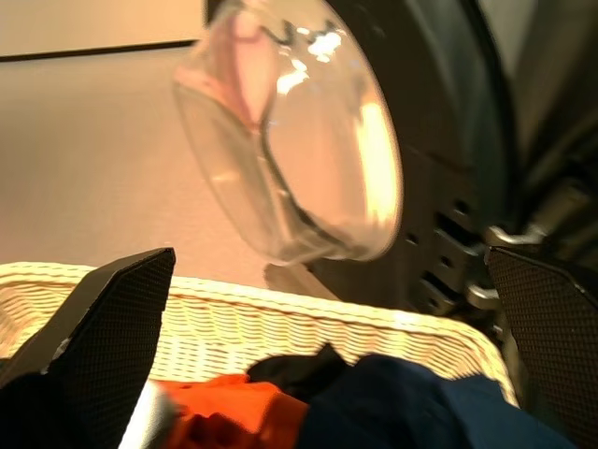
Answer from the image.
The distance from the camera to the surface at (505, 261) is 9.4 cm.
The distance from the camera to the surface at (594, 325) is 6.9 cm.
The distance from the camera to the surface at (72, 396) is 6.2 cm.
